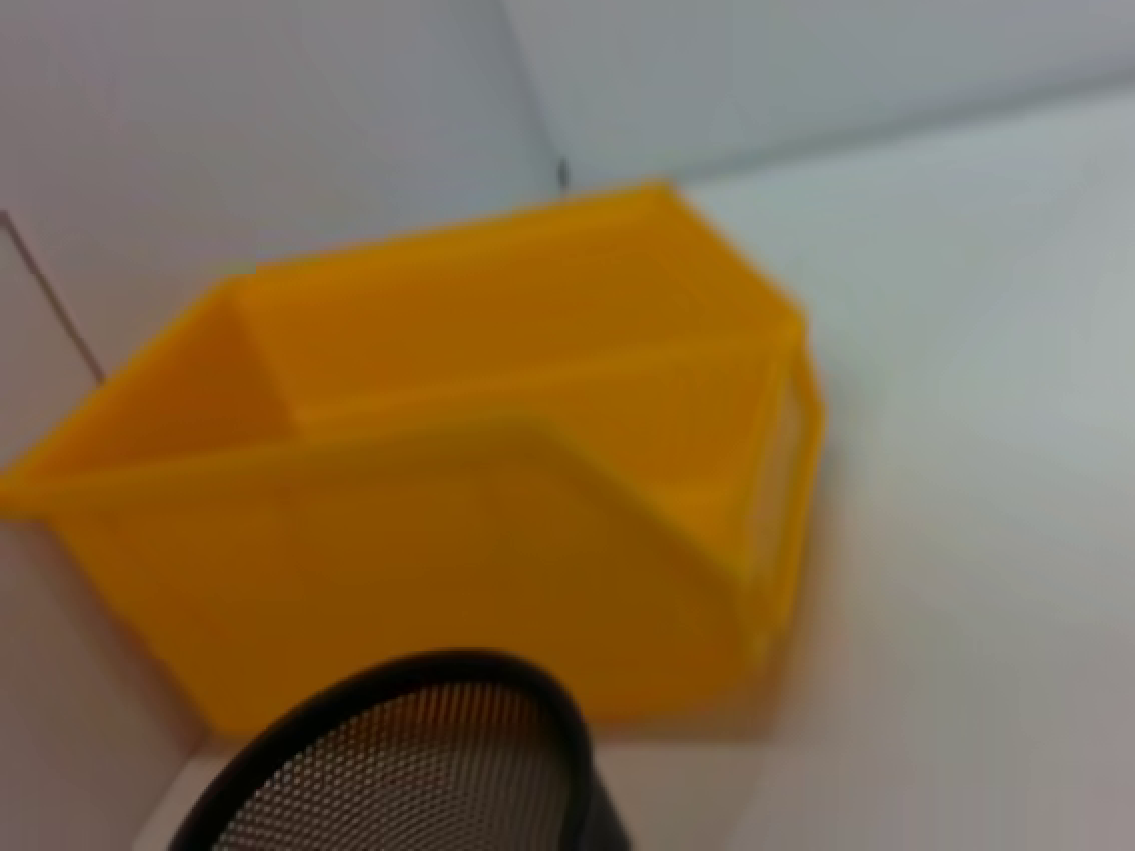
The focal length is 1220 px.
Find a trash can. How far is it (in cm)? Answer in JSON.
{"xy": [463, 493], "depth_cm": 31.9}
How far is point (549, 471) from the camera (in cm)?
30.7
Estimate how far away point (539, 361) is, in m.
0.448
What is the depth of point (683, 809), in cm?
34.0
